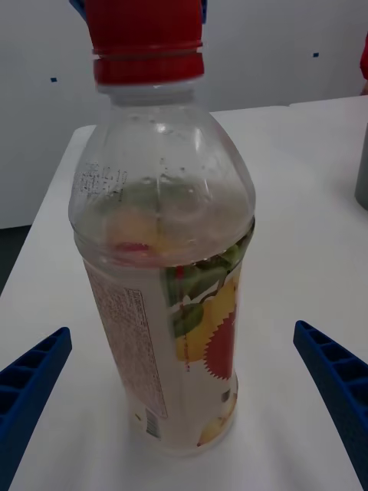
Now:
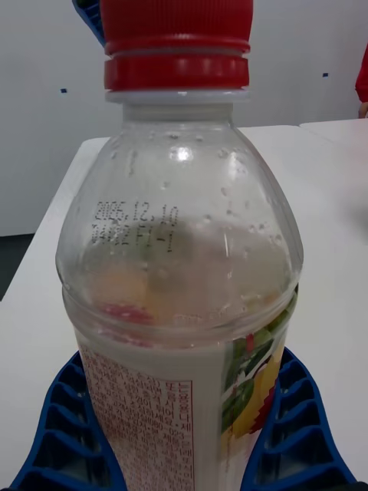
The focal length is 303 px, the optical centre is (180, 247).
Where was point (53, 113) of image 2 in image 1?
[44, 103]
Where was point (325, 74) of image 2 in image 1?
[315, 54]
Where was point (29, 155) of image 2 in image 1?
[23, 147]
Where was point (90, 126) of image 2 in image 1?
[82, 114]
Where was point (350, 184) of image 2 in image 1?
[336, 158]
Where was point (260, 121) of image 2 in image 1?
[251, 103]
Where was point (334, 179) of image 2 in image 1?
[321, 154]
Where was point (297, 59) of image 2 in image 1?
[287, 37]
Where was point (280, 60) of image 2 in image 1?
[270, 40]
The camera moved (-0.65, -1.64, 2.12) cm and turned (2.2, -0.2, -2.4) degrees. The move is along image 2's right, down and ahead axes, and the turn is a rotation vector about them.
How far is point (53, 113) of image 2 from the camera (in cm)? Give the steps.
In image 1: (44, 103)
Lens distortion: small
With the camera's turn undone = (44, 103) rotated by (-2.2, 0.2, 2.4) degrees = (53, 112)
Shift in y = 112 − 113 = -1 px, too small to triangulate
Depth ≈ 129.9 cm
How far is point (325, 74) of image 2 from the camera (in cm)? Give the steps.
In image 1: (315, 54)
Lens distortion: too large to triangulate
Depth ≈ 132.3 cm
